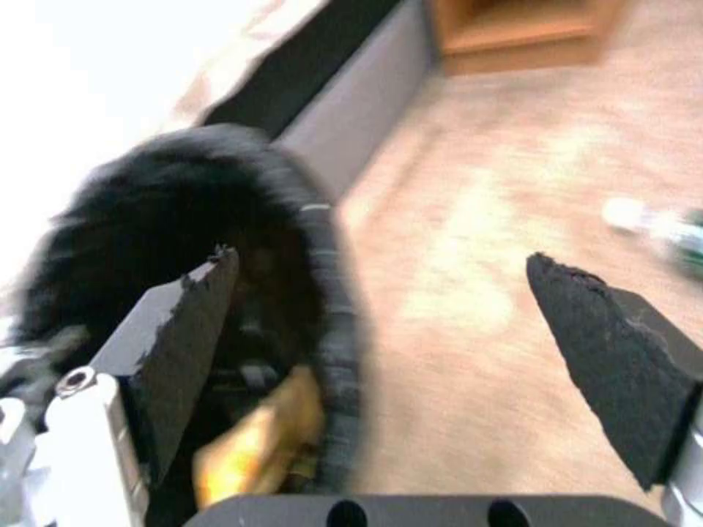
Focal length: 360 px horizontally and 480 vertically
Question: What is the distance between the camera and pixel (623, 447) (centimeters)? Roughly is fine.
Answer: 9

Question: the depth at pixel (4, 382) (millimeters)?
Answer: 229

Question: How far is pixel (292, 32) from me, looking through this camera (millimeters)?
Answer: 746

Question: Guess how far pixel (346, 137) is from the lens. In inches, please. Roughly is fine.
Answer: 33

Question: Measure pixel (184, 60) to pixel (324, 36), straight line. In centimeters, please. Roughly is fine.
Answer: 35

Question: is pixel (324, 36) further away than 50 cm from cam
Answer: yes

